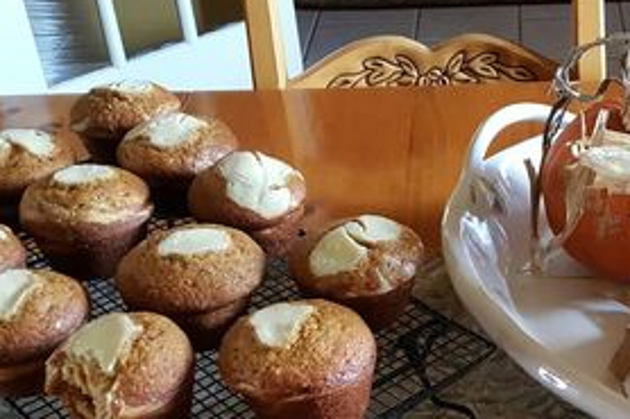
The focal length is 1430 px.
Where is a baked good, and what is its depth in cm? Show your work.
Location: (302, 368)
Edges: (223, 340), (368, 390)
Size in pixels = sqrt((368 - 223)^2 + (390 - 340)^2) = 153 px
Real size: about 8.3 cm
Distance from the camera = focal length * real size / size in pixels = 1430 * 8.3 / 153 = 77.6 cm
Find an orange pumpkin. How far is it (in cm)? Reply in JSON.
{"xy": [615, 211], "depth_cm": 88.2}
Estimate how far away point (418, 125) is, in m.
1.21
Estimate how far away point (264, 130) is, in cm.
121.4
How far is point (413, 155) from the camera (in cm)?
116.0
